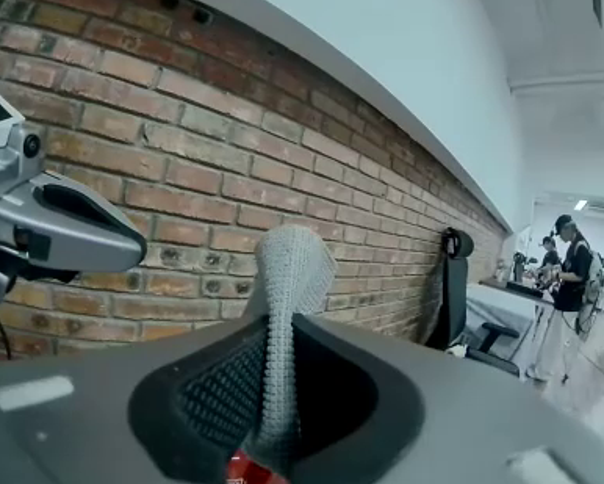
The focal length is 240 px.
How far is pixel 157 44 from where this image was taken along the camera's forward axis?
12.76 inches

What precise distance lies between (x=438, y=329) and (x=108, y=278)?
4.721 ft

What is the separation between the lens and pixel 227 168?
0.49 metres

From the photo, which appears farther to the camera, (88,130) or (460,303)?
(460,303)

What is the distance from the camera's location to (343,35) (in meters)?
0.41

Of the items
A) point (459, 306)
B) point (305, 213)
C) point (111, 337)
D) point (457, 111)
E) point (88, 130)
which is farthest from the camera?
point (459, 306)

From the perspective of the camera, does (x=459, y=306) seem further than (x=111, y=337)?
Yes

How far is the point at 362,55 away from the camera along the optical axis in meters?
0.46

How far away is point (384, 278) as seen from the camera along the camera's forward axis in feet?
3.23

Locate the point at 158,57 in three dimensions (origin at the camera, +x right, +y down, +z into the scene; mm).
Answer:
(-288, -364, 336)

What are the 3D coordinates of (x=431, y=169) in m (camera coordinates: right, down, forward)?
(0.650, -0.340, 1.068)

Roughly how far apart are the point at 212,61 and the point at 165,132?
19.3 centimetres

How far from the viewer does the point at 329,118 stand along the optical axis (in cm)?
62.5

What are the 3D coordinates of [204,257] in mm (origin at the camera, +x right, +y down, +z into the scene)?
(-219, 39, 509)

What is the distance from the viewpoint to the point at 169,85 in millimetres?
368

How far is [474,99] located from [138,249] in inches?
61.38

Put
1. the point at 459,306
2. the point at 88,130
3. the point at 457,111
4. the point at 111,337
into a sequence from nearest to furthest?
the point at 88,130 → the point at 111,337 → the point at 457,111 → the point at 459,306

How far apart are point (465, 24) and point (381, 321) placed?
5.478 feet

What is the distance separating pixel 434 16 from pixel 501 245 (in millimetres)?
3511

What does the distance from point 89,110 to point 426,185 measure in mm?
1262

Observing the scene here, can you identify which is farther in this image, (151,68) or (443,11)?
(443,11)

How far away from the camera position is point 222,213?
511mm

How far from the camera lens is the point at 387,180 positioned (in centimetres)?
85.4
